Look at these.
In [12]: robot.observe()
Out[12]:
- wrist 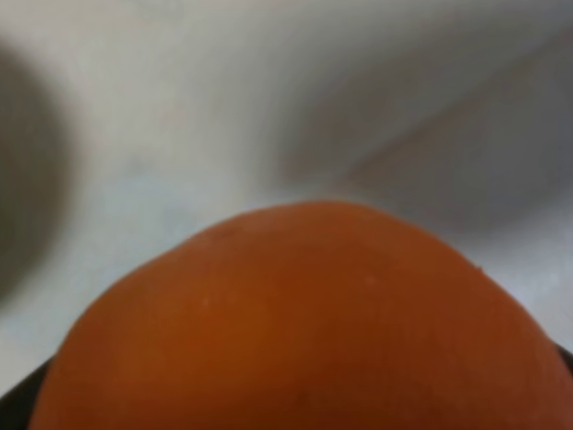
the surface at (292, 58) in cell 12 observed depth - 15.3 cm
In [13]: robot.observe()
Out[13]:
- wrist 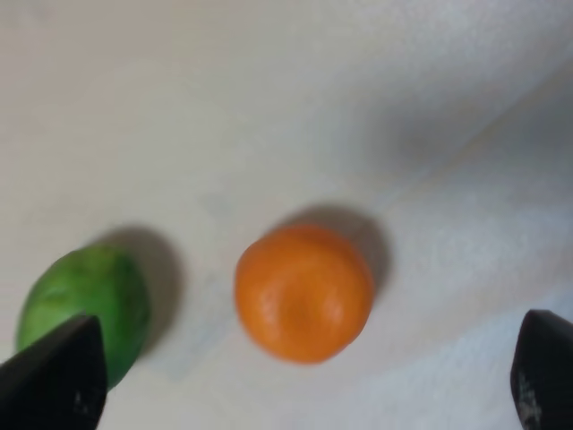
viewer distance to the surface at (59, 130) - 25.7 cm
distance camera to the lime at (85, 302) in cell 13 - 23.2 cm
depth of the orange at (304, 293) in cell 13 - 22.8 cm
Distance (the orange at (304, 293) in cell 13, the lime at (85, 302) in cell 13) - 9.3 cm
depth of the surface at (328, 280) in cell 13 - 22.8 cm
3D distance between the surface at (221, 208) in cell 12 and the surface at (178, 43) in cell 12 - 4.0 cm
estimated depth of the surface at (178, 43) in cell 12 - 15.3 cm
